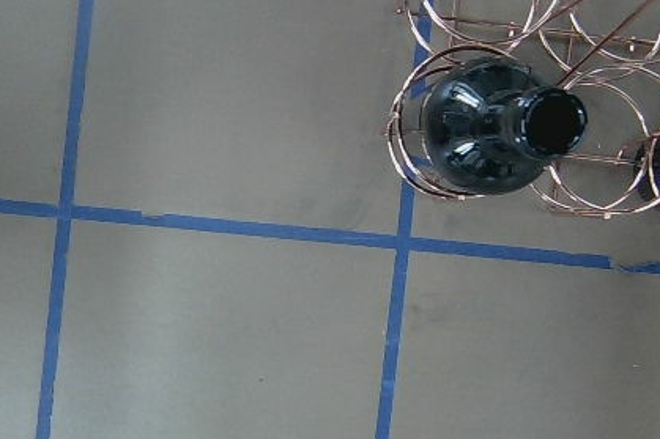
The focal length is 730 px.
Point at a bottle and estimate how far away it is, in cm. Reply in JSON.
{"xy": [523, 132], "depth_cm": 28.0}
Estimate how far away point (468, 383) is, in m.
0.538
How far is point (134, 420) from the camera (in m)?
0.533
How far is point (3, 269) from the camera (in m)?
0.528
